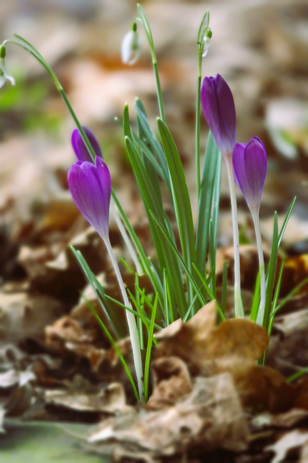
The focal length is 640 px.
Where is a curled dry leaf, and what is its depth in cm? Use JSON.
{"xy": [179, 424], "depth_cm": 27.9}
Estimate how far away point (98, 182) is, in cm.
28.9
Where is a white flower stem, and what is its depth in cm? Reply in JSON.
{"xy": [130, 322], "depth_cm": 30.4}
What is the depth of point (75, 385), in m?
0.359
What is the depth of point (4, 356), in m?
0.392
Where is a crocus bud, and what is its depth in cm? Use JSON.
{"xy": [220, 113], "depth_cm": 29.0}
